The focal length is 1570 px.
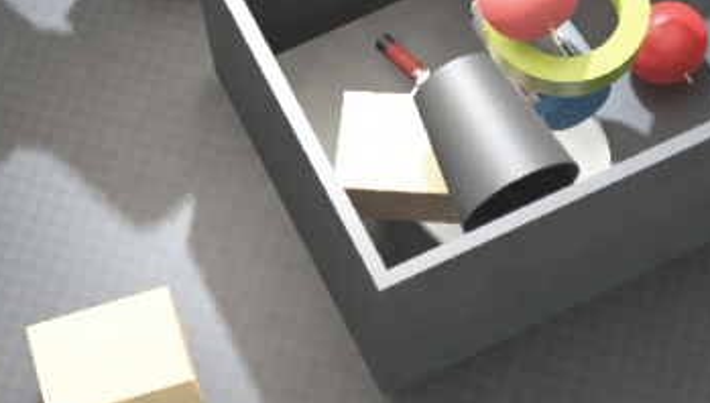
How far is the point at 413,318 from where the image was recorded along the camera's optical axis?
1.024 meters

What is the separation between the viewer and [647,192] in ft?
3.348

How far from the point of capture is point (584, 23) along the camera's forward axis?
126.6 cm

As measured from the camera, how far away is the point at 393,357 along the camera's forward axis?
1.077m

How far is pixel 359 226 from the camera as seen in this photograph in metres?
0.965

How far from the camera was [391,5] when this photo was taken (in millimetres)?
1278

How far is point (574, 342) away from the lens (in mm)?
1162

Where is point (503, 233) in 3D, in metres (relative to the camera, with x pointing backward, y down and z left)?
(-0.961, 0.019, -0.090)

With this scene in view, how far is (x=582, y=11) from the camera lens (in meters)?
1.271

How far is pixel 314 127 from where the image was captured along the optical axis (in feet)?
4.053
